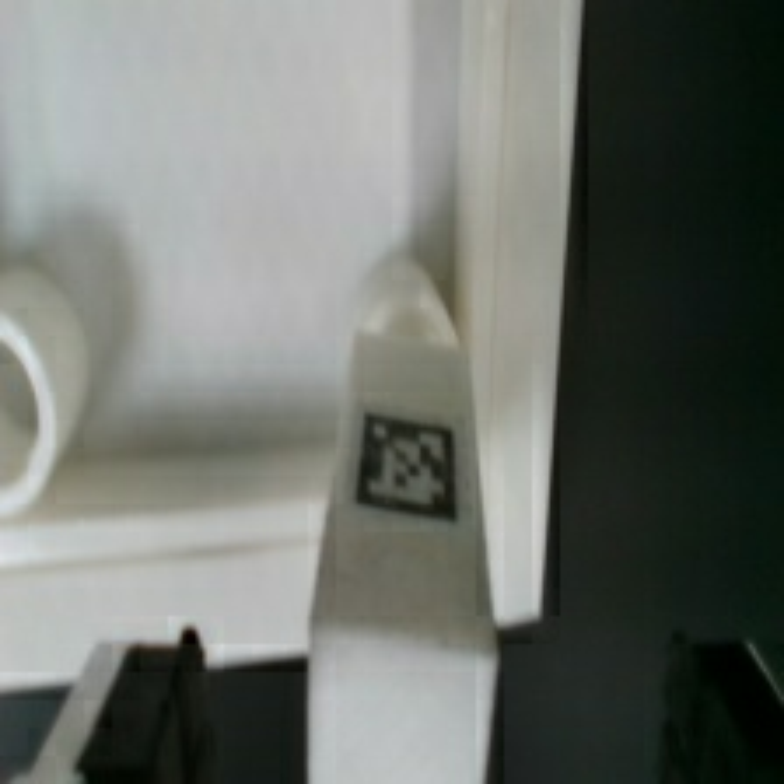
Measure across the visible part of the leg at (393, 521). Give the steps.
True size ≈ 2.9 cm
Opposite edges: (327, 521), (481, 521)
Size in pixels = 481 - 327 = 154 px
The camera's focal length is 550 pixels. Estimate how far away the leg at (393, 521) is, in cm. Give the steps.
Distance from the camera = focal length × true size / size in pixels = 550 × 2.9 / 154 = 10.4 cm
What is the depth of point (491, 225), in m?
0.16
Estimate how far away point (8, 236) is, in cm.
16.2
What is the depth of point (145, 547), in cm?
15.9
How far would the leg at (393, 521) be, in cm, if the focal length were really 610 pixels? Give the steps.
Distance from the camera = focal length × true size / size in pixels = 610 × 2.9 / 154 = 11.5 cm
